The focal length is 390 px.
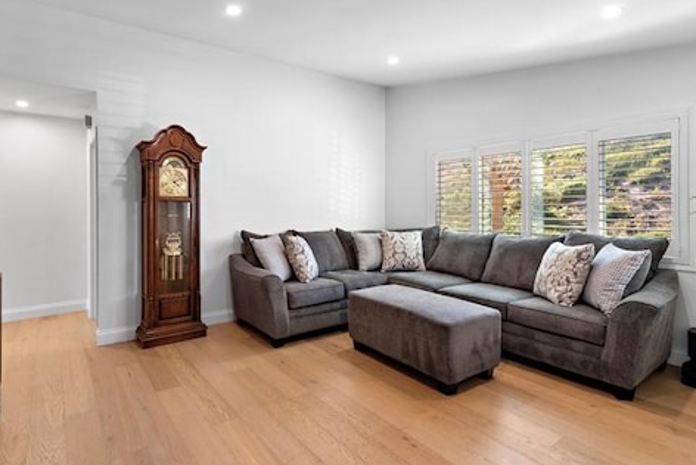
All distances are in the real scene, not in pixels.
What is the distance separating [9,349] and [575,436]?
4060mm

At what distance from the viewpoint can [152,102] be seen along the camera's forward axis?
10.8 ft

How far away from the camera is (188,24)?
10.1 ft

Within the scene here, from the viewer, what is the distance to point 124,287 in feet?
10.6

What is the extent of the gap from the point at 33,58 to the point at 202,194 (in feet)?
5.60

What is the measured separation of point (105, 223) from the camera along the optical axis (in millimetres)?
3099

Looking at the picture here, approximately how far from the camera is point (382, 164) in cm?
537

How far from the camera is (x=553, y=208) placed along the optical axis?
13.2 ft

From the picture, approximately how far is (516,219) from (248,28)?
3.25m

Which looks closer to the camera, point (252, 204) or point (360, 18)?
point (360, 18)

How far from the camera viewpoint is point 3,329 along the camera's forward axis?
333 cm

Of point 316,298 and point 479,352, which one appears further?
point 316,298

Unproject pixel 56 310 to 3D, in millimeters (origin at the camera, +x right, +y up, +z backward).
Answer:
(-3166, -845, -3853)

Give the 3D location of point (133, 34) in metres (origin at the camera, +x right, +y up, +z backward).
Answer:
(-1.91, 1.76, -3.14)

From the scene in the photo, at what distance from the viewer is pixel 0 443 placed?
5.95ft

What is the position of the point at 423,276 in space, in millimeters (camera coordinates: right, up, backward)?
(741, -440, -4077)

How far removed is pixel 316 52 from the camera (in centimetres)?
382

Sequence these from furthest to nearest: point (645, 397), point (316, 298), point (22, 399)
point (316, 298) > point (645, 397) > point (22, 399)

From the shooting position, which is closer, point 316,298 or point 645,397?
point 645,397

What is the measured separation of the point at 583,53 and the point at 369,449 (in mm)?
3752

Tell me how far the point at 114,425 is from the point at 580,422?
8.59ft

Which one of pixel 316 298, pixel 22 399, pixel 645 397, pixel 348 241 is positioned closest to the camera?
pixel 22 399

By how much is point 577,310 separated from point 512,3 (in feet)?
7.26
